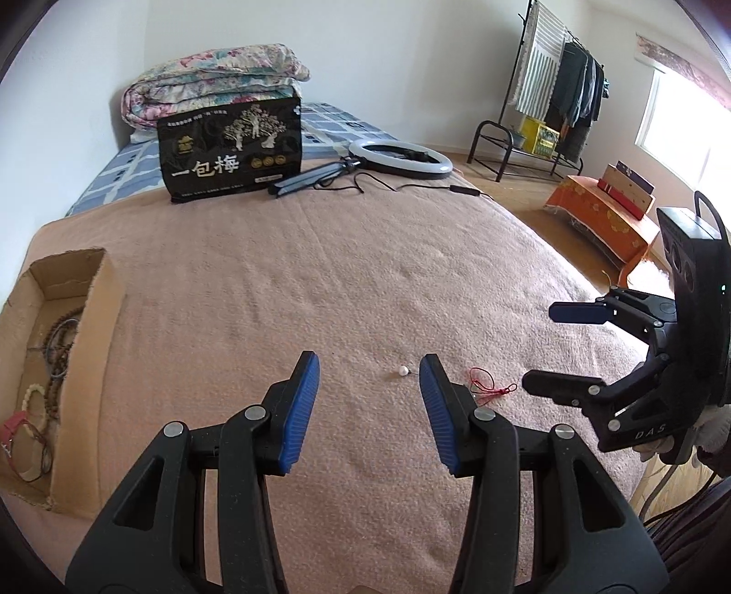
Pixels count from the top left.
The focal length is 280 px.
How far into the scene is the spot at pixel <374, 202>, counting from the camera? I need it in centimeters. roughly 44.4 cm
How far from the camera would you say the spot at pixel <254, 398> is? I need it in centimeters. roughly 19.4 cm
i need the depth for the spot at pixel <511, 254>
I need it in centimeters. roughly 39.6 cm
